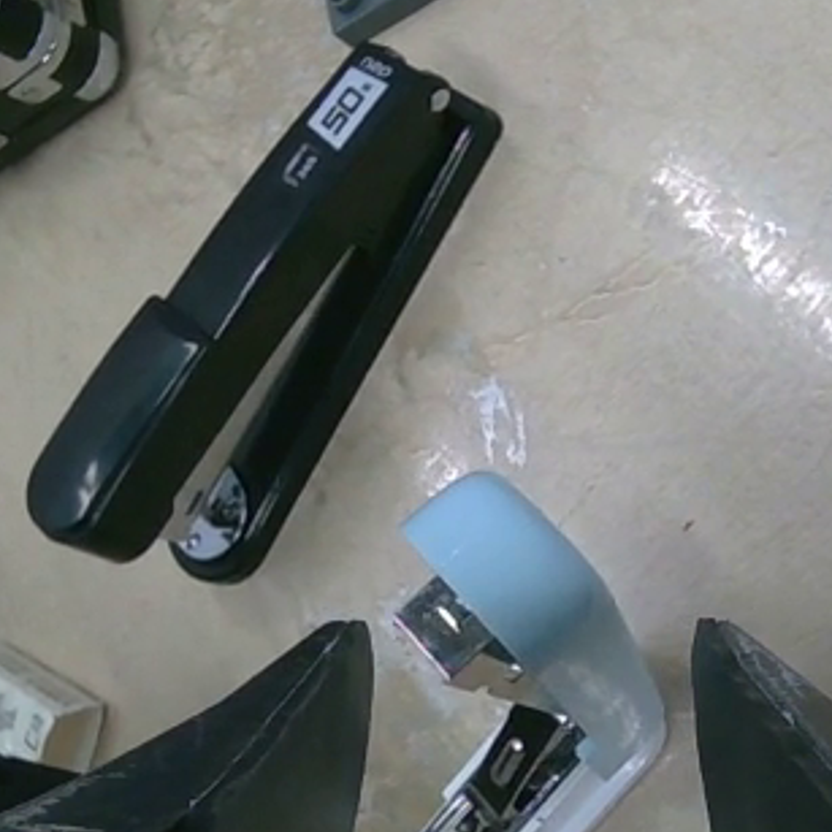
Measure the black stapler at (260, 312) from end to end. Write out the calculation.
True span ≈ 13.9 cm
Edges: (123, 559), (402, 59)
Span in the image = sqrt((402 - 123)^2 + (559 - 59)^2) = 573 px
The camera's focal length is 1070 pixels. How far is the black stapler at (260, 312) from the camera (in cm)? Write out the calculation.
Depth = focal length * true span / span in the image = 1070 * 13.9 / 573 = 26.0 cm
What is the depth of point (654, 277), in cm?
25.2
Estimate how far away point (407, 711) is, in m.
0.27
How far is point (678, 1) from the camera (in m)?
0.26
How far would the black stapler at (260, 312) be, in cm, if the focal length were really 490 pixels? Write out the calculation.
Depth = focal length * true span / span in the image = 490 * 13.9 / 573 = 11.9 cm
